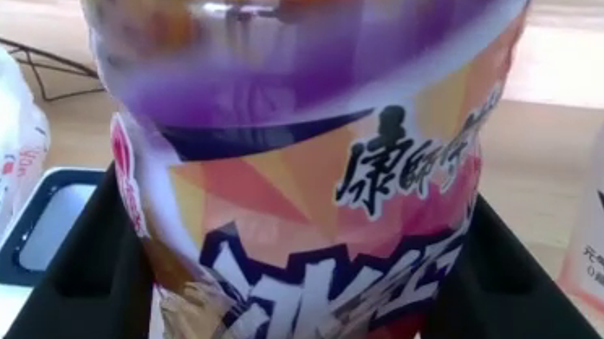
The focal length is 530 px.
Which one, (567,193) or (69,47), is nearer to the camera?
(567,193)

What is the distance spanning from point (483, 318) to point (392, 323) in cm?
1.5

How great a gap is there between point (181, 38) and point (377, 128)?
2.6 cm

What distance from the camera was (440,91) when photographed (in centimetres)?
6.8

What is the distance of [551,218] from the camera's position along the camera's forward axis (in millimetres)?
417

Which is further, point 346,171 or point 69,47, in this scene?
point 69,47

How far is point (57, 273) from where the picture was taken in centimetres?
7.9

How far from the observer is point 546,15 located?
0.502 m

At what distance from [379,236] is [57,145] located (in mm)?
497

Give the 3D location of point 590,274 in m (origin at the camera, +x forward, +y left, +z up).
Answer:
(0.236, -0.118, -0.043)

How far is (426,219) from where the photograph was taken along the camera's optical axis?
78mm

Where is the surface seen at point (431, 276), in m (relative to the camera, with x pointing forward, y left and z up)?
(0.086, -0.020, -0.017)

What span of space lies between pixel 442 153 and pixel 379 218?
1.2 cm

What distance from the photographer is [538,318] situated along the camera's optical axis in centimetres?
8.0

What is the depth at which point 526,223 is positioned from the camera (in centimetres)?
41.1

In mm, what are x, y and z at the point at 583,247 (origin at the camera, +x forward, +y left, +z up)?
(237, -115, -32)

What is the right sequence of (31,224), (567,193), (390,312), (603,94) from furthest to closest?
(603,94), (567,193), (31,224), (390,312)

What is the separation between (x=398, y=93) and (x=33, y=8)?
2.242ft

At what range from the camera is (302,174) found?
68 mm

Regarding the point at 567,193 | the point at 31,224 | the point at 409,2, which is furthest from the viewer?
the point at 567,193

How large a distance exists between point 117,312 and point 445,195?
50 millimetres

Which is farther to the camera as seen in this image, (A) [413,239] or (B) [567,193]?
(B) [567,193]

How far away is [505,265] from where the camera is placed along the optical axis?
0.296 ft
